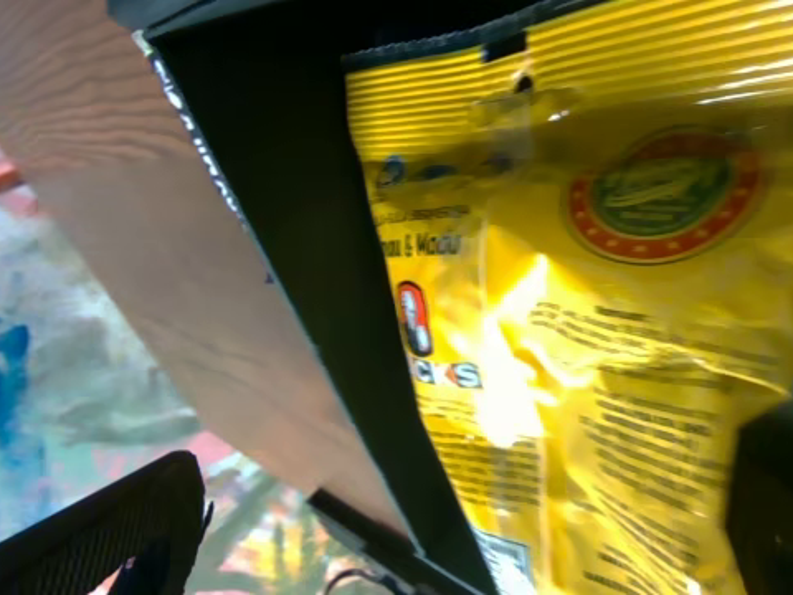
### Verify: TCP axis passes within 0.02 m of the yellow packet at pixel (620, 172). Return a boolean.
false

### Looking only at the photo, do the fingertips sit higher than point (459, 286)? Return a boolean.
false

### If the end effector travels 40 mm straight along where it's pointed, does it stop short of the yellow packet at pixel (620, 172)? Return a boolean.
false

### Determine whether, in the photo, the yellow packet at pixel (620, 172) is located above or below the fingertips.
above

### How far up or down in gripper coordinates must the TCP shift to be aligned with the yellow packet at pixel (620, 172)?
0.053 m up

